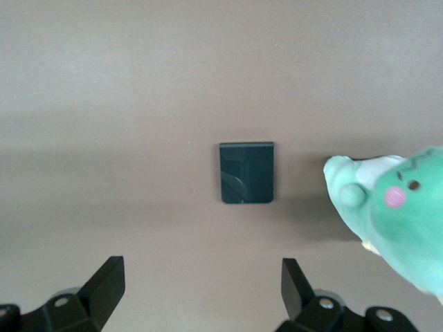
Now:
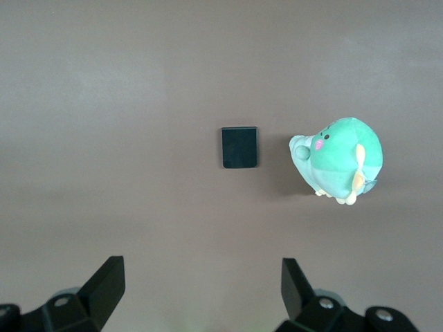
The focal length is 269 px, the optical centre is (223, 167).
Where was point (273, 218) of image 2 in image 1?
hidden
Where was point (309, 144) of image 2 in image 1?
[364, 182]
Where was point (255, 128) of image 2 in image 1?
[271, 146]
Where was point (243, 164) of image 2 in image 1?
[252, 198]
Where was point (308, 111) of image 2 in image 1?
[356, 117]
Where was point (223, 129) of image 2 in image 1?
[221, 146]
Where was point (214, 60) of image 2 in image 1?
[209, 35]
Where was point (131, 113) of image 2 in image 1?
[84, 119]
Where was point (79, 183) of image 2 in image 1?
[18, 218]
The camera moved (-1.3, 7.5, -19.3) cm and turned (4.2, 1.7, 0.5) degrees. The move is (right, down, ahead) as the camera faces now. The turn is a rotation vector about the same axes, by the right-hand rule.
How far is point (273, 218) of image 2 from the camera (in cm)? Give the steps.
Match in image 1: hidden, so can't triangulate
Depth by eye ≈ 58.9 cm
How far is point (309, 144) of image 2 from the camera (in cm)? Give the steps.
Match in image 1: (364, 182)
Lens distortion: small
Corrected for the turn = (364, 182) rotated by (-4.2, -1.7, -0.5) degrees = (355, 200)
Parallax in y = 200 - 144 = 56 px
Pixels from centre = 200 - 167 = 33 px
Depth = (focal length · move down - pixels from centre · move ahead) / parallax = (269 · 7.5 - 33 · (-19.3)) / 56 = (2017.5 - (-636.9)) / 56 = 2654.4 / 56 = 47.4 cm
